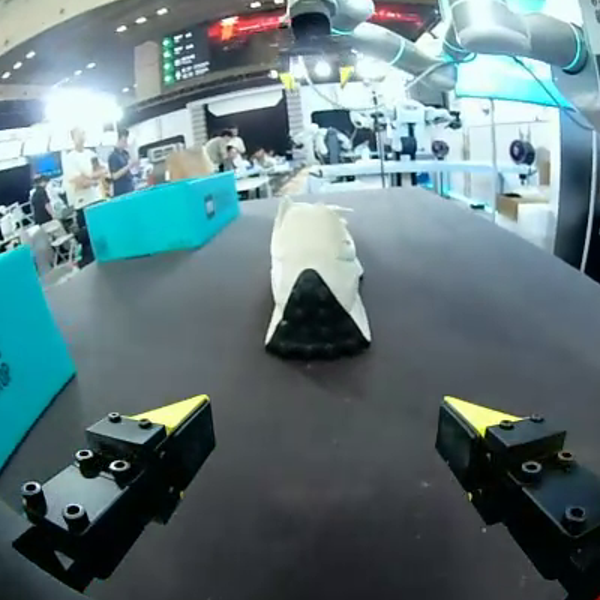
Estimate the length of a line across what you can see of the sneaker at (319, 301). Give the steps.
Real size ≈ 12.3 cm
Edge pixels: (316, 357), (326, 204)
Size in pixels = √((326 - 316)² + (357 - 204)²) = 153 px
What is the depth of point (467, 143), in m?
4.411
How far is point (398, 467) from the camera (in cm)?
15.7
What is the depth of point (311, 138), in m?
4.768
